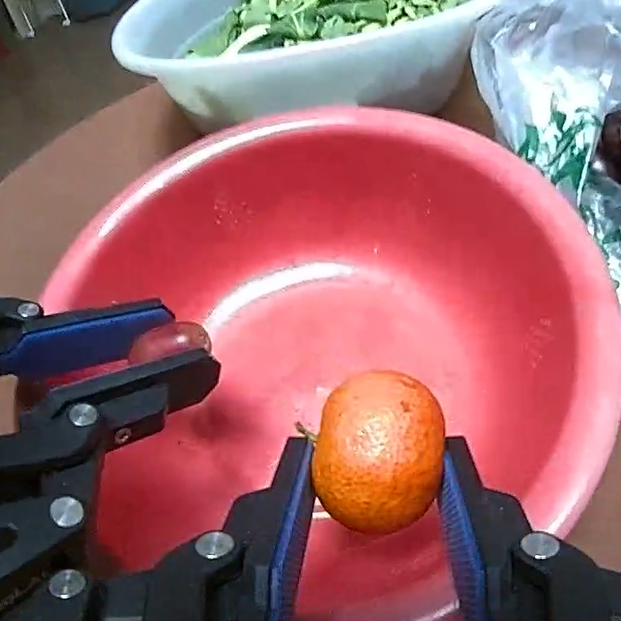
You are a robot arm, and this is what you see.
Q1. Counting sideways only, which of the orange mandarin @ (378, 451) or the small red oval tomato @ (170, 341) sits farther from the right side of the frame?
A1. the small red oval tomato

Q2. If the orange mandarin @ (378, 451) were turned to face the small red oval tomato @ (170, 341), would it be facing to the left or right in the photo?
A2. left

